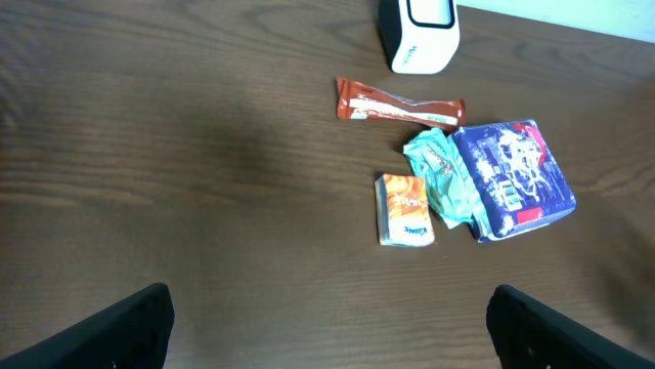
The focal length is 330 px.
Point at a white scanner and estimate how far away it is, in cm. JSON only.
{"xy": [417, 22], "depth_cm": 40.8}
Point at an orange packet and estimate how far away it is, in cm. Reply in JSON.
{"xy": [366, 103], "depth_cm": 39.4}
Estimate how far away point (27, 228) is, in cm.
27.1
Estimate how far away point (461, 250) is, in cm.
38.0
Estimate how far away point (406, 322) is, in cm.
33.2
